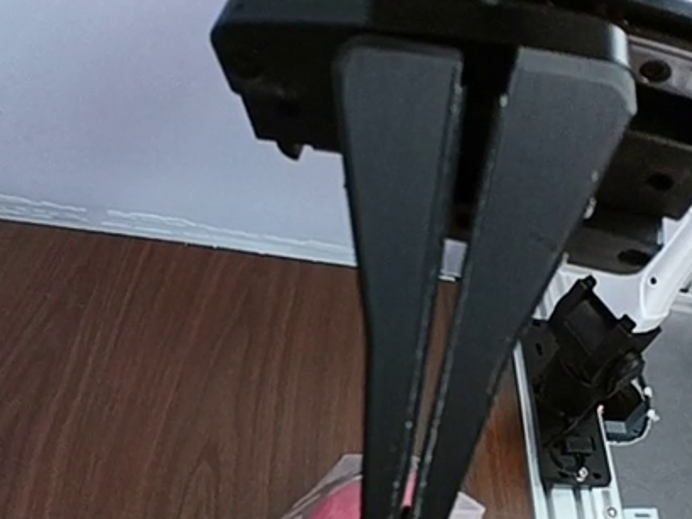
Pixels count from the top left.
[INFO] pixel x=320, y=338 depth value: 55.1 cm.
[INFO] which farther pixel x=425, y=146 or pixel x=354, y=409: Pixel x=354, y=409.
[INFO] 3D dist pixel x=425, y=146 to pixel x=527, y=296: 2.6 cm.
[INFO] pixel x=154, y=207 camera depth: 67.4 cm.
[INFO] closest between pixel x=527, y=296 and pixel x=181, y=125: Pixel x=527, y=296.
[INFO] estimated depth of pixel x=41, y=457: 41.4 cm.
